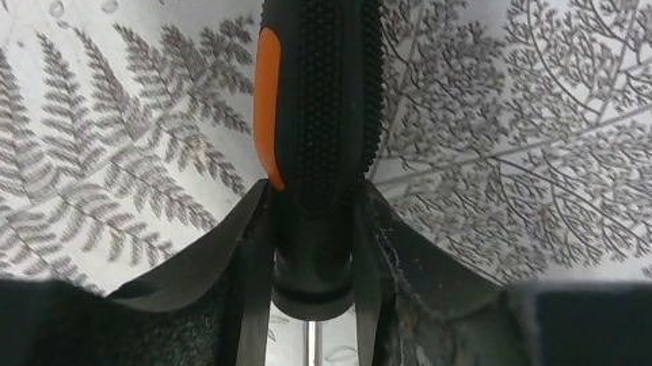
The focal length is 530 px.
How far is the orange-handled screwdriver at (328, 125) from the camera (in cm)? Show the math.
Physical size: about 2.9 cm
Edge pixels: (254, 123), (380, 128)
Size in pixels = sqrt((380 - 254)^2 + (128 - 123)^2) = 126 px
Distance = focal length * physical size / size in pixels = 530 * 2.9 / 126 = 12.2 cm
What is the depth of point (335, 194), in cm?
12.4
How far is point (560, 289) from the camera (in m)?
0.034
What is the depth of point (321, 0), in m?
0.108
